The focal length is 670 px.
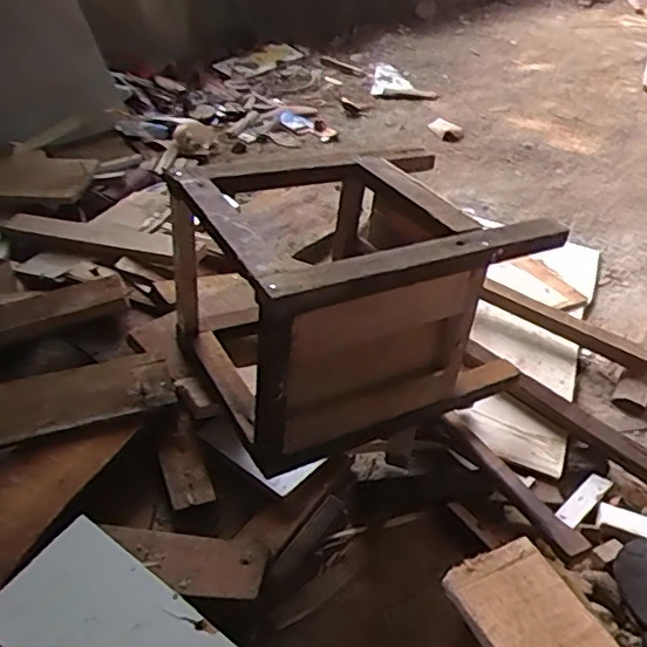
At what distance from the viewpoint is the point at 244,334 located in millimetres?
844

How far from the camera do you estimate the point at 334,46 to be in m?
1.911

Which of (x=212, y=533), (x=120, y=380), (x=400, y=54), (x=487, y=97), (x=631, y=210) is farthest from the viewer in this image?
(x=400, y=54)

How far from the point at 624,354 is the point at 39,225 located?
2.896 feet

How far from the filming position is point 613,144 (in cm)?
152.0

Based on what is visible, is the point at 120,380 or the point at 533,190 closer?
the point at 120,380

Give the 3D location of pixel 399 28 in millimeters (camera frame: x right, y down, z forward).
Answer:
(226, -882, 2012)

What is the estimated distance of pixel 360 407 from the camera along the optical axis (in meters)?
0.677

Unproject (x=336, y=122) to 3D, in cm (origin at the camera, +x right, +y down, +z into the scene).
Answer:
(3.1, -46.9, 157.1)

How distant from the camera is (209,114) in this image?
156.5cm

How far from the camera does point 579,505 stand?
2.425 feet

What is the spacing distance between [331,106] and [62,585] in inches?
51.86

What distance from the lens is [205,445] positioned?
0.727 metres

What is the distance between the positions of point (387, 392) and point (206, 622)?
27.3cm

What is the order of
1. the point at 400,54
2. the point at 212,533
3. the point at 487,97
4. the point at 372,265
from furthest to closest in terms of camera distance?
the point at 400,54
the point at 487,97
the point at 212,533
the point at 372,265

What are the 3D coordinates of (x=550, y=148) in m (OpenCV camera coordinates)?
(0.508, -0.393, 1.507)

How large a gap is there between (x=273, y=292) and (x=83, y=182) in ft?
2.553

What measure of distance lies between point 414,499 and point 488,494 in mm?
89

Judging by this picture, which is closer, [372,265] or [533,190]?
[372,265]

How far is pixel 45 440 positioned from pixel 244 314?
0.872ft

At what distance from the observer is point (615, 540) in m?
0.696

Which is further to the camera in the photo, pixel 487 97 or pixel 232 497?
pixel 487 97

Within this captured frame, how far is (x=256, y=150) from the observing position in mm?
1442
